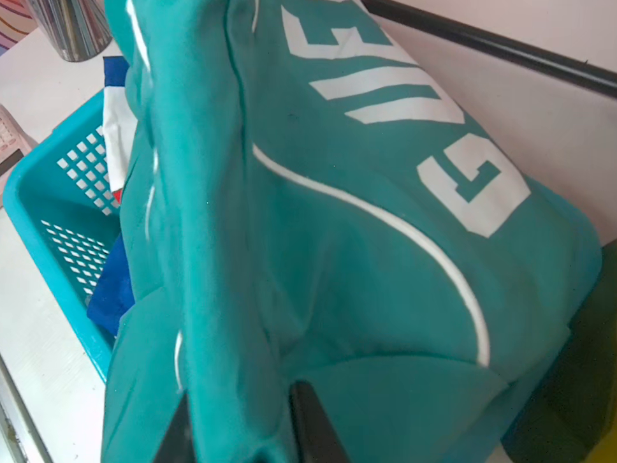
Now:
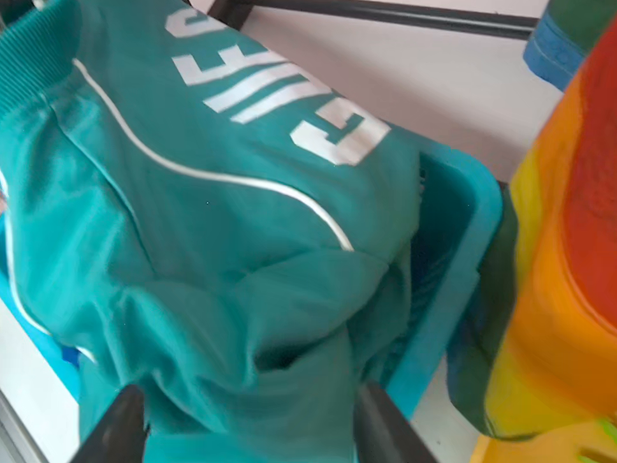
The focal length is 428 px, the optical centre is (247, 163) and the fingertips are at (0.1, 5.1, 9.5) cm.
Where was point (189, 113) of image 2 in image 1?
[292, 91]
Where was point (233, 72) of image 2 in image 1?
[349, 57]
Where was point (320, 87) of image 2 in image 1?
[453, 112]
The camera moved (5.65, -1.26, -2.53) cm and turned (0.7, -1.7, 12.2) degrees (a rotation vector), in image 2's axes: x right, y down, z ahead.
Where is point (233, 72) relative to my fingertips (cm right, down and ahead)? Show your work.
Same point in image 1: (349, 57)
Lens distortion: small
Without the rotation = (349, 57) rotated by (-0.7, 1.7, -12.2) degrees = (338, 41)
Shift in x = 338 − 233 = 105 px
Pixels from centre = 338 − 247 = 91 px
Depth = (focal length × move right − pixels from centre × move ahead) / shift = (428 × 5.65 − 91 × (-2.53)) / 105 = (2418.2 − (-230.23)) / 105 = 2648.43 / 105 = 25.2 cm
Right of the camera ≈ -0.8 cm
Down from the camera ≈ -5.0 cm
Offset = (right, down, depth) − fingertips = (-0.8, -5.0, 25.2) − (0.1, 5.1, 9.5) = (-0.9, -10.1, 15.7) cm
Would the fingertips close on that exact spot? no
